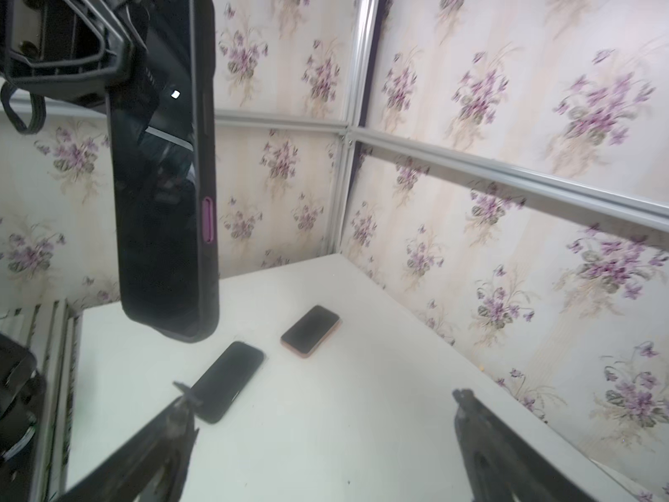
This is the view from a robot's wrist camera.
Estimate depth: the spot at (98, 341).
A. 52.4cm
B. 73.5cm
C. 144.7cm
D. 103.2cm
A.
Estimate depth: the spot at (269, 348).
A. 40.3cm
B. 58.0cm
B.
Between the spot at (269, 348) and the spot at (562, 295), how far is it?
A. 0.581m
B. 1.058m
A.
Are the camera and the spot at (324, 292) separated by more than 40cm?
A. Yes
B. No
A.
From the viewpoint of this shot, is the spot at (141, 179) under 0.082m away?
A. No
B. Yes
A.
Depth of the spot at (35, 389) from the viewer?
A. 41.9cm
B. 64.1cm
A.
